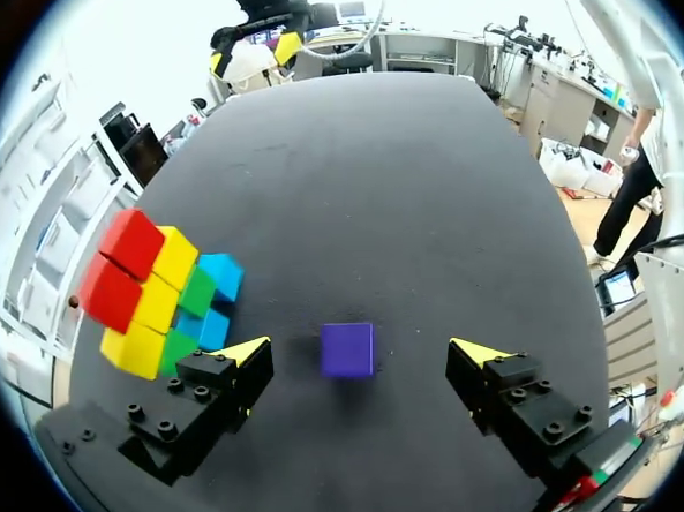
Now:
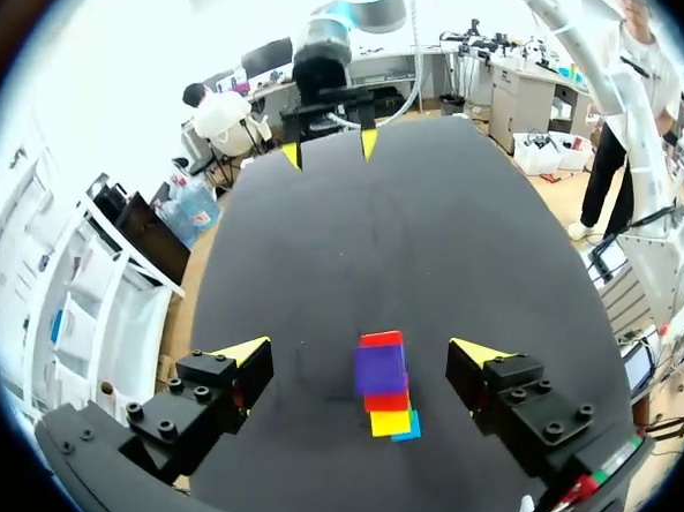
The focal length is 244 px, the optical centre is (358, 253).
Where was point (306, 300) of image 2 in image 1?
[195, 213]
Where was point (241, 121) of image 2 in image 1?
[264, 72]
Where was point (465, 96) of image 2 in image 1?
[501, 92]
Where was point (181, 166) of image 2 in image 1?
[199, 107]
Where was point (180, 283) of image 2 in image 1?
hidden
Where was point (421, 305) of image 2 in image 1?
[295, 238]
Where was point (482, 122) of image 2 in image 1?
[514, 123]
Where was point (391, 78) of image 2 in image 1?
[429, 59]
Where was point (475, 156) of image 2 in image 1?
[463, 105]
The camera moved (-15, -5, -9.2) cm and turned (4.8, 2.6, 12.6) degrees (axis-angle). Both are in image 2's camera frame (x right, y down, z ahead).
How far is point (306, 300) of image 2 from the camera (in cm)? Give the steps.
Same point in image 1: (195, 213)
Lens distortion: too large to triangulate
Estimated depth ~ 34.4 cm
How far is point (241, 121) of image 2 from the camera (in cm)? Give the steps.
Same point in image 1: (264, 72)
Lens distortion: too large to triangulate
Estimated depth ~ 155.5 cm
